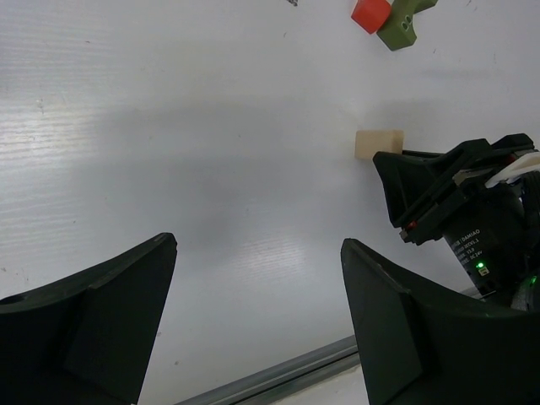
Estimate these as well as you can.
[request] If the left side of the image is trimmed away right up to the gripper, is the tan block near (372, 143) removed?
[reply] No.
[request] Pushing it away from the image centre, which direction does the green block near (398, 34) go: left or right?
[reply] Right.
